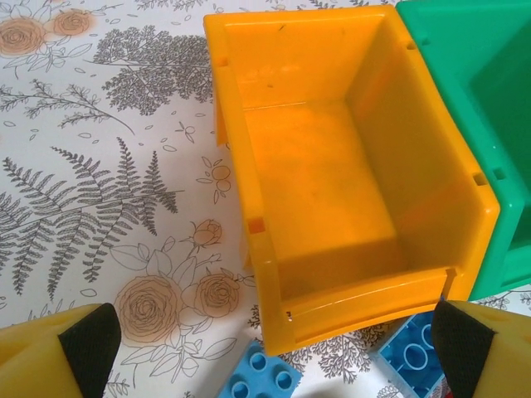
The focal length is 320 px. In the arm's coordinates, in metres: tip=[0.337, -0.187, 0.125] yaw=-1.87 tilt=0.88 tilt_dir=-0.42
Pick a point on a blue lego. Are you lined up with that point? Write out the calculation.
Blue lego: pixel (260, 376)
Spot straight below the gripper: (248, 332)
Offset right in the image ~ 0.006 m
Offset up in the image ~ -0.022 m
Image right, in the arm's axes = (cos(yaw), sin(yaw)) = (cos(-1.87), sin(-1.87)) = (-0.295, -0.956)
Image up, in the arm's axes = (-sin(yaw), cos(yaw)) = (0.956, -0.295)
Move = offset right * image right + offset up * image up = 0.006 * (-0.295, -0.956) + (-0.022) * (0.956, -0.295) = (-0.023, 0.001) m
New position = tip + move = (0.337, -0.187) + (-0.023, 0.001) = (0.314, -0.186) m
Length of the move = sqrt((-0.023)**2 + 0.001**2) = 0.023 m
Lined up (within 0.02 m)? 0.023 >= 0.02, so no
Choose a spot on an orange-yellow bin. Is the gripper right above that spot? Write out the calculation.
Orange-yellow bin: pixel (369, 205)
Spot straight below the gripper: (248, 332)
Offset right in the image ~ 0.085 m
Offset up in the image ~ 0.084 m
Image right, in the arm's axes = (cos(yaw), sin(yaw)) = (cos(-1.87), sin(-1.87)) = (-0.295, -0.956)
Image up, in the arm's axes = (-sin(yaw), cos(yaw)) = (0.956, -0.295)
Move = offset right * image right + offset up * image up = 0.085 * (-0.295, -0.956) + 0.084 * (0.956, -0.295) = (0.055, -0.106) m
New position = tip + move = (0.337, -0.187) + (0.055, -0.106) = (0.392, -0.293) m
Length of the move = sqrt(0.055**2 + (-0.106)**2) = 0.119 m
Lined up (within 0.02 m)? 0.119 >= 0.02, so no
